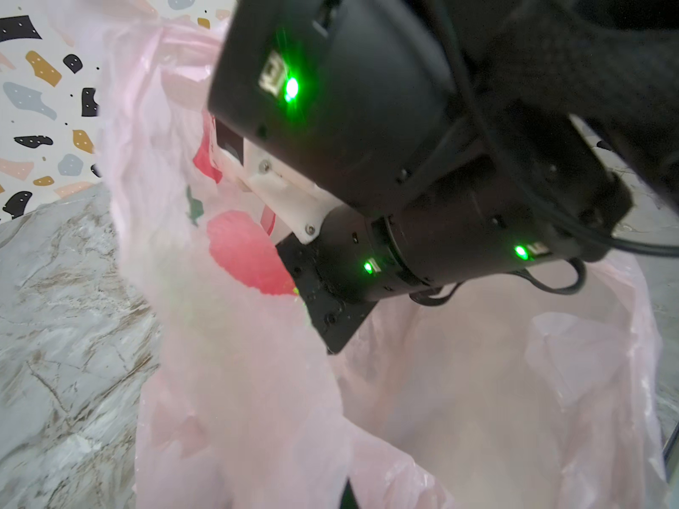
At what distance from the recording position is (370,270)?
0.136 meters

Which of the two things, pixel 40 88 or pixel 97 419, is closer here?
pixel 97 419

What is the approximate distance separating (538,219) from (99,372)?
37.1 centimetres

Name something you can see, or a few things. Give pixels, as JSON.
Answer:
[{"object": "pink film", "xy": [248, 397]}]

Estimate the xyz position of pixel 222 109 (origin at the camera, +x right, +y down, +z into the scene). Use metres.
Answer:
(-0.027, -0.031, 0.064)

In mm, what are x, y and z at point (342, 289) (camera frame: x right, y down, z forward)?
(1, 19, 158)

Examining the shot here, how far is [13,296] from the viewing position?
32.4 centimetres

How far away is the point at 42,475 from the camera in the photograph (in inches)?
8.28

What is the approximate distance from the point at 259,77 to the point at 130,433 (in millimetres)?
305

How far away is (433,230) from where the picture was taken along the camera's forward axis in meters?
0.107

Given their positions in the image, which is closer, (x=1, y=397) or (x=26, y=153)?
(x=1, y=397)

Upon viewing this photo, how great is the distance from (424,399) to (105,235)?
0.461 m

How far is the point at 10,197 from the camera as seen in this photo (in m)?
0.426

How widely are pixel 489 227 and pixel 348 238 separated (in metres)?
0.062

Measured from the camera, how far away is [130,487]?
20.9 cm

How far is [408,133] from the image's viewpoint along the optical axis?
69 millimetres

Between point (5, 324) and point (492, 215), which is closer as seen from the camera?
point (492, 215)

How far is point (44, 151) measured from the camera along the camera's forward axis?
430mm
